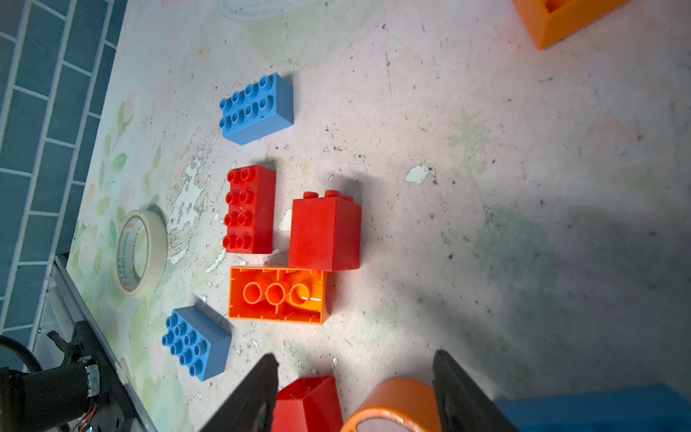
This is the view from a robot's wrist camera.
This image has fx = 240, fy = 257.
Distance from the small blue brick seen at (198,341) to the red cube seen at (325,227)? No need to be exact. 16 cm
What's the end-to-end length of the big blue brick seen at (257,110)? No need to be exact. 7 cm
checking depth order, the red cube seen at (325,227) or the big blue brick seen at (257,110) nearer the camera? The red cube
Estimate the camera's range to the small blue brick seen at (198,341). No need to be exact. 21 cm
